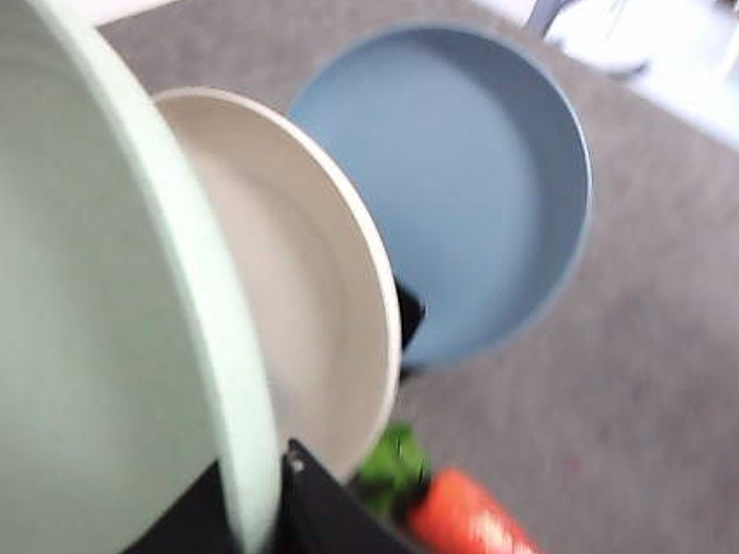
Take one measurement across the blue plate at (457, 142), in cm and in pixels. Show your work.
True span ≈ 18.7 cm
Edge pixels: (393, 29), (527, 322)
Span in the image = √((527 - 393)² + (322 - 29)²) = 322 px
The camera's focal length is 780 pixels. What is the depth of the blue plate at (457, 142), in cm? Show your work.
Distance = focal length × true span / span in the image = 780 × 18.7 / 322 = 45.3 cm
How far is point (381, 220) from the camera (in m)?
0.493
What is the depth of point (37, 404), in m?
0.188
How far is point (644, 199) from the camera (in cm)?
66.9
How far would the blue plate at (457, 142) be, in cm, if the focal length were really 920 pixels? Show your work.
Distance = focal length × true span / span in the image = 920 × 18.7 / 322 = 53.4 cm
